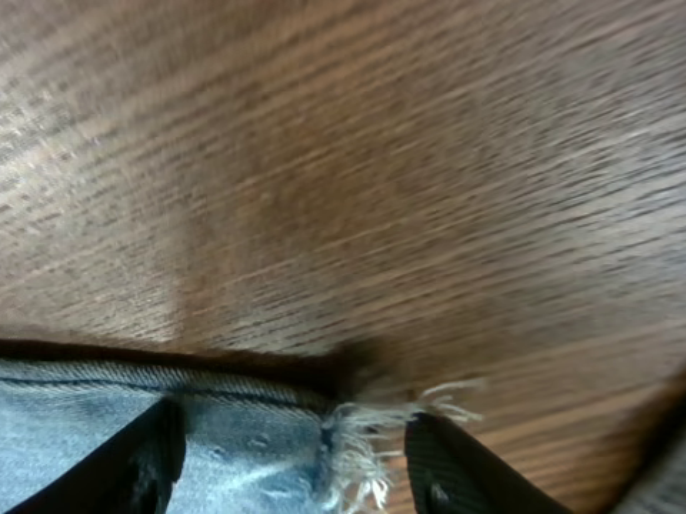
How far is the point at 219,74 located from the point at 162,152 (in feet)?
0.050

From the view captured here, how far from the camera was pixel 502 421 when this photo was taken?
103mm

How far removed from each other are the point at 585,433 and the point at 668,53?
0.076 m

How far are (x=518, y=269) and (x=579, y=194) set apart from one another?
15 mm

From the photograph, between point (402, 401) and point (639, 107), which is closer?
point (639, 107)

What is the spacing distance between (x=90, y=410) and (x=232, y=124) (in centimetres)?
7.0

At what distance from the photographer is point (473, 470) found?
66 millimetres

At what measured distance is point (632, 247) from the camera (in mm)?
83

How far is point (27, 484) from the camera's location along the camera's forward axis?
0.351 feet

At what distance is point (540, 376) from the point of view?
0.097 m

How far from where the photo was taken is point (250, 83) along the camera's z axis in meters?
0.066

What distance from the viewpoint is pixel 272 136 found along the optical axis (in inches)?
2.78

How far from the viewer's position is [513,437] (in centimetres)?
10.6

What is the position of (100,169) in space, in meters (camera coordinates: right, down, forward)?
(-0.039, -0.014, 0.071)

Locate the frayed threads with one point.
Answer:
(352, 453)

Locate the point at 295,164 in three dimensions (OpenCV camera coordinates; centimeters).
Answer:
(-0.8, -1.5, 7.3)

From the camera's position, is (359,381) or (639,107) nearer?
(639,107)
